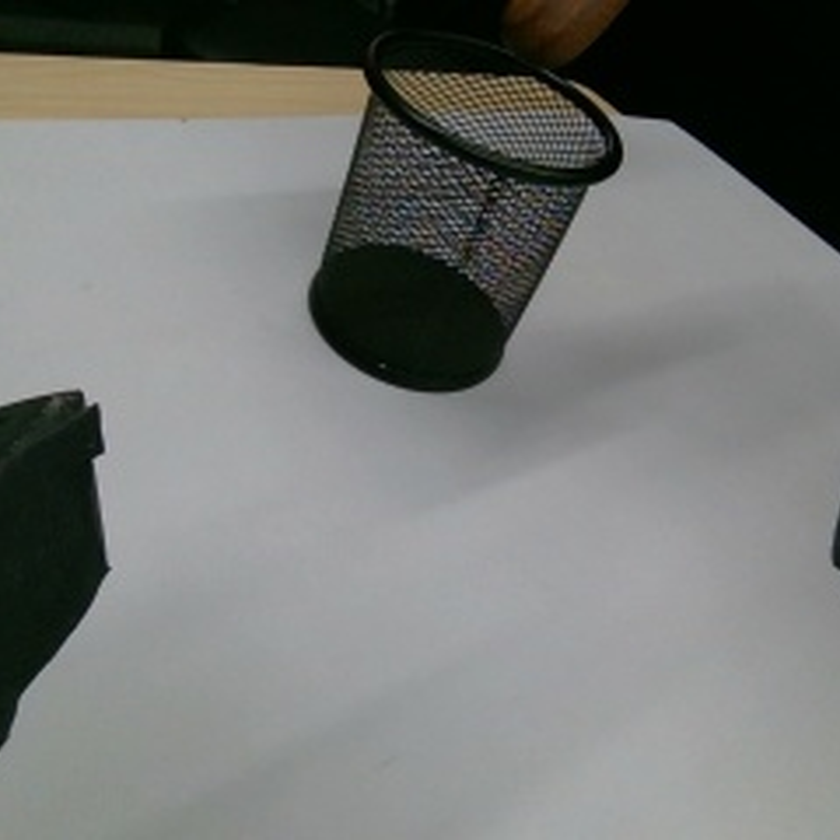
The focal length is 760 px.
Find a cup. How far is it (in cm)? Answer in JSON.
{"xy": [390, 288], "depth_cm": 26.0}
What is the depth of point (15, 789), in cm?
15.9
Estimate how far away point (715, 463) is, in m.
0.315
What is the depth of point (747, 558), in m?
0.284
